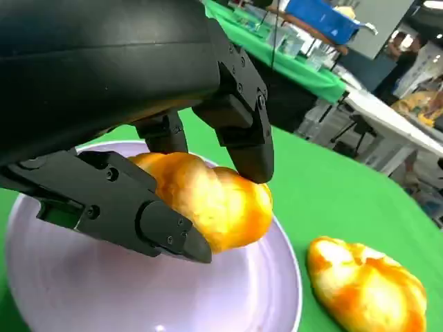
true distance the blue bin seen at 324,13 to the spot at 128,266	0.937 meters
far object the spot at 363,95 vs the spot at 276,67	The spot at 363,95
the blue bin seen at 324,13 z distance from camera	0.840 meters
